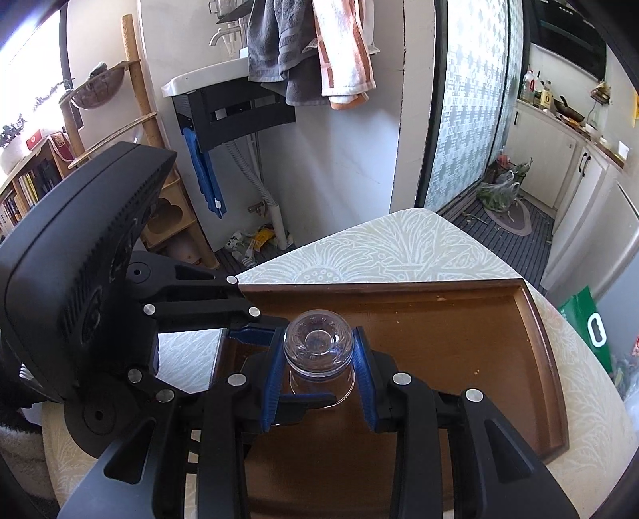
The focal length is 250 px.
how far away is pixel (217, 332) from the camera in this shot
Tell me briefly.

19.9 centimetres from the camera.

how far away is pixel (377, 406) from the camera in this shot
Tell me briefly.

6.9 centimetres from the camera.

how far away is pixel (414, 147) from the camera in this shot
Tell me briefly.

52.2 centimetres from the camera.

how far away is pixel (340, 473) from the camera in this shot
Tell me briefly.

11.7 centimetres from the camera.

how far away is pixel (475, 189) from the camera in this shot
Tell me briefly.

121.3 centimetres from the camera.

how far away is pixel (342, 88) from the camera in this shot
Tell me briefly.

34.6 centimetres from the camera.

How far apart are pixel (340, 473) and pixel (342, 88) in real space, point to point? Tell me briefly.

About 50.6 centimetres.

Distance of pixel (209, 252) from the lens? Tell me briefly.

Approximately 116.1 centimetres.

